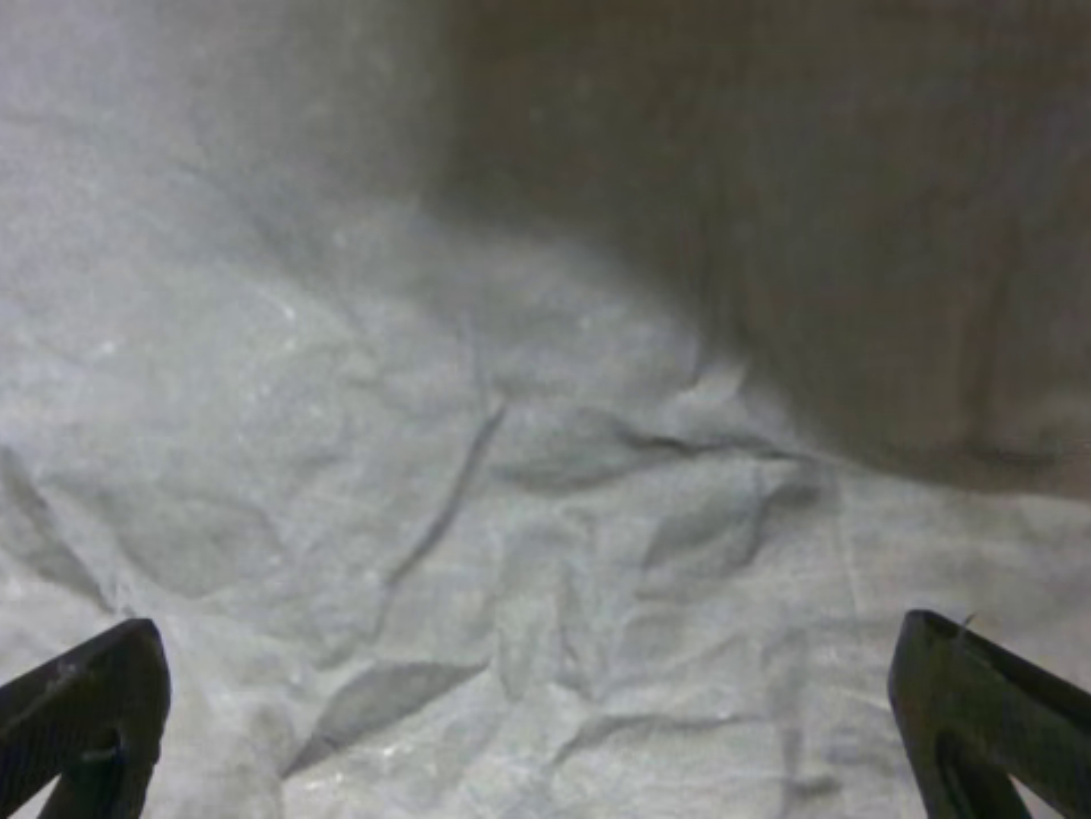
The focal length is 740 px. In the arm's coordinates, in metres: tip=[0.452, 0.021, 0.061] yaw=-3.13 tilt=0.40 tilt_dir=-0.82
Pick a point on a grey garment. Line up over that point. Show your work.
Grey garment: at (492, 351)
Going straight down, the gripper lands at: (613, 521)
Gap right in the image: about -0.028 m
Gap up in the image: about 0.037 m
Image right, in the arm's axes = (cos(yaw), sin(yaw)) = (cos(-3.13), sin(-3.13)) = (-1.000, -0.012)
Image up, in the arm's axes = (-sin(yaw), cos(yaw)) = (0.012, -1.000)
Move = gap right * image right + gap up * image up = -0.028 * (-1.000, -0.012) + 0.037 * (0.012, -1.000) = (0.028, -0.037) m
New position = tip + move = (0.452, 0.021) + (0.028, -0.037) = (0.480, -0.016) m
Length of the move = sqrt(0.028^2 + (-0.037)^2) = 0.046 m
Lined up before moving (within 0.02 m)? 0.046 >= 0.02, so no
